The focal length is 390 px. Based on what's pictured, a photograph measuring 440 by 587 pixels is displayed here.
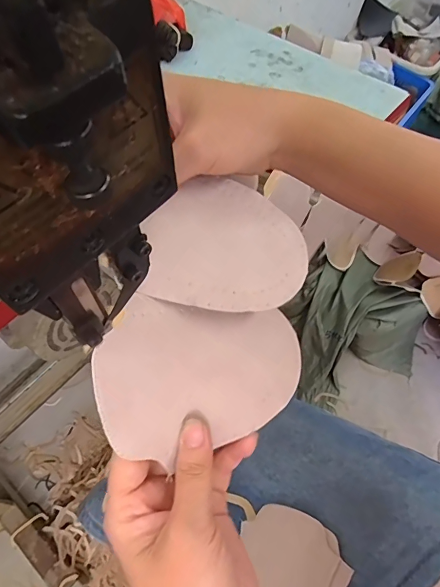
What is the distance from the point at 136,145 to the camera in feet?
0.392

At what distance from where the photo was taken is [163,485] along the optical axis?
0.683ft

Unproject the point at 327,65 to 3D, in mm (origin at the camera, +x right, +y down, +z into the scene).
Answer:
(152, -323, 552)

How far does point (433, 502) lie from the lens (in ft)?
1.305

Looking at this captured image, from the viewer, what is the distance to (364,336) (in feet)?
3.338

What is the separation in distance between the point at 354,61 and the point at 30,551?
1.376 metres

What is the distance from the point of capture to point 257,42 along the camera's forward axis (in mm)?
588

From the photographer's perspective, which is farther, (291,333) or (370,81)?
(370,81)

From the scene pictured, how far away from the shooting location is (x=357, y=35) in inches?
61.25

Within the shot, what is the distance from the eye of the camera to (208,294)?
21.2cm

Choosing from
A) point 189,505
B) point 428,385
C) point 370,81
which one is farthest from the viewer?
point 428,385

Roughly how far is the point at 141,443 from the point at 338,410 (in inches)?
37.00

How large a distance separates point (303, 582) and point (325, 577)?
0.021 m

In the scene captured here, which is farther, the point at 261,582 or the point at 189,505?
the point at 261,582

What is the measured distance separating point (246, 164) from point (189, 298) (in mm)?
83

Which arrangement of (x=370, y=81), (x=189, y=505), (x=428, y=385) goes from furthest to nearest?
(x=428, y=385), (x=370, y=81), (x=189, y=505)

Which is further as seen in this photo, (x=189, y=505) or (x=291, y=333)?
(x=291, y=333)

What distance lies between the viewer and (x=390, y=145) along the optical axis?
0.233 metres

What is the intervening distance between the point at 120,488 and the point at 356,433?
36.9 cm

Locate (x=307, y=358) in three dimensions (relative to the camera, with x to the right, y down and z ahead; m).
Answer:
(0.236, 0.174, 1.048)

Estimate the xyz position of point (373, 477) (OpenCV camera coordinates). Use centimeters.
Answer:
(16.7, 20.0, 42.3)

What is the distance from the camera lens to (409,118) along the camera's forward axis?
1.462 meters

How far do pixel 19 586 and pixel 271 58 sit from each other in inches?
45.90
